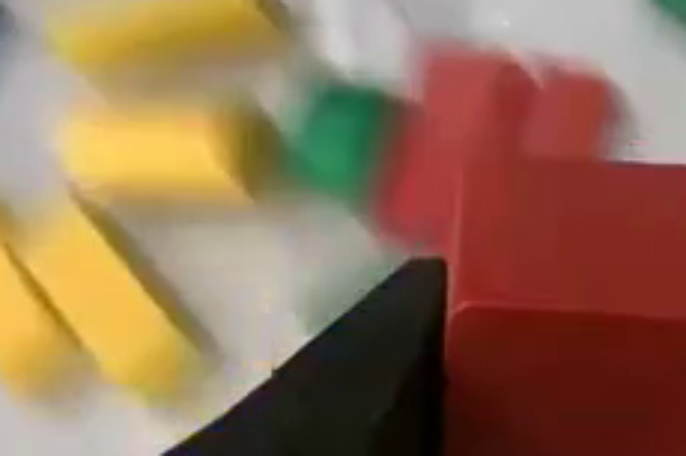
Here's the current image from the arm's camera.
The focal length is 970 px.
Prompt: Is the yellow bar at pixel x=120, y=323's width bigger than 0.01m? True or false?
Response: true

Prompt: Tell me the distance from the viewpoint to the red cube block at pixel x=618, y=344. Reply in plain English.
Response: 0.083m.

